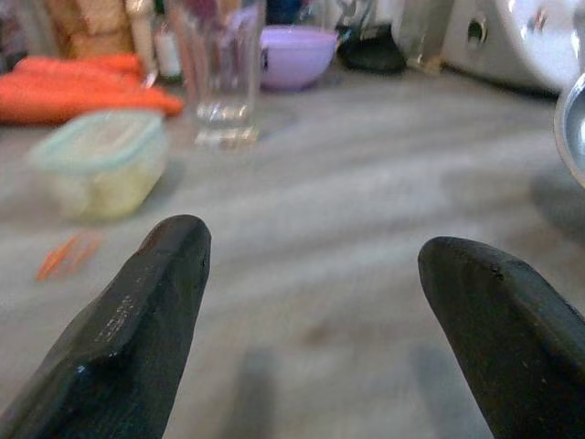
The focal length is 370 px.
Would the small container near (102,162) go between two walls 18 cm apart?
yes

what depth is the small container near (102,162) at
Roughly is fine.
about 21 cm

